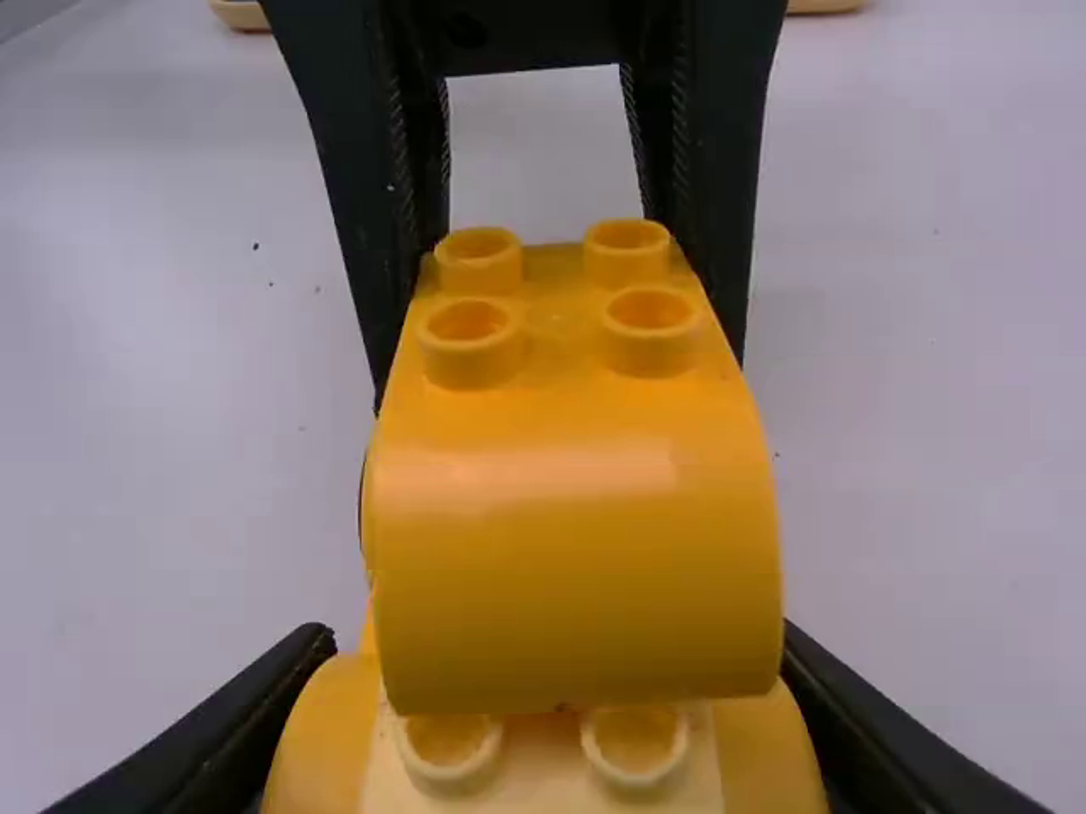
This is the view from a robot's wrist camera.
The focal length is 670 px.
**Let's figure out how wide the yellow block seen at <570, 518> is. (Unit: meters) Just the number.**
0.035

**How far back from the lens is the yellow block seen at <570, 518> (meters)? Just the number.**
0.056

